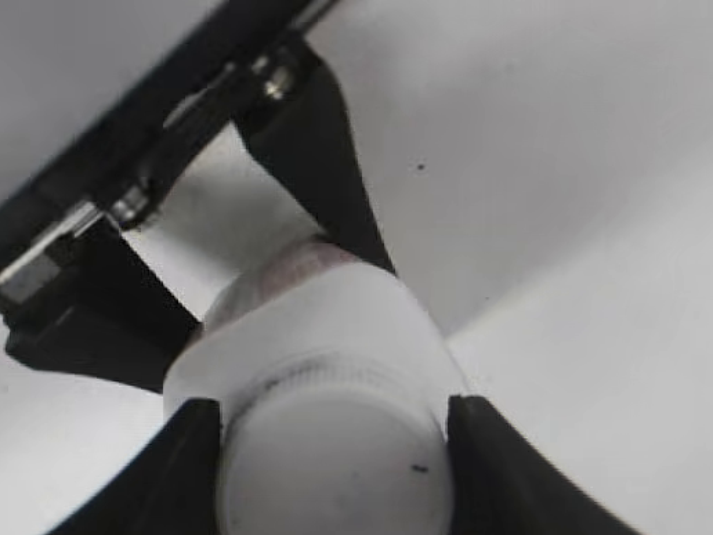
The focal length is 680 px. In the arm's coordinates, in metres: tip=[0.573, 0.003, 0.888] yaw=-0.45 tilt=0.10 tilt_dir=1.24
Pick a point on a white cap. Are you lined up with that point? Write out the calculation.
White cap: at (333, 499)
Going straight down, the gripper lands at: (336, 449)
Gap right in the image ≈ -0.001 m
Gap up in the image ≈ -0.002 m
Image right, in the arm's axes = (cos(yaw), sin(yaw)) = (cos(-0.45), sin(-0.45)) = (0.900, -0.435)
Image up, in the arm's axes = (-sin(yaw), cos(yaw)) = (0.435, 0.900)
Move = gap right × image right + gap up × image up = -0.001 × (0.900, -0.435) + (-0.002) × (0.435, 0.900) = (-0.002, -0.001) m
New position = tip + move = (0.573, 0.003) + (-0.002, -0.001) = (0.571, 0.002) m
Distance to move = √((-0.002)² + (-0.001)²) = 0.002 m
Lined up (within 0.02 m)? 0.002 < 0.02, so yes
